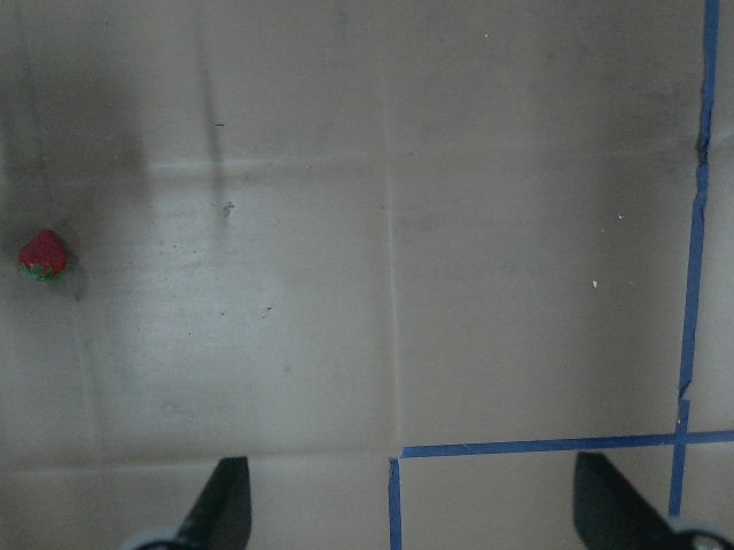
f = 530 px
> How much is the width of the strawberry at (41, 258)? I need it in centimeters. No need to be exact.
3 cm
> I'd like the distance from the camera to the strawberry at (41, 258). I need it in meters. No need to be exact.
0.39 m
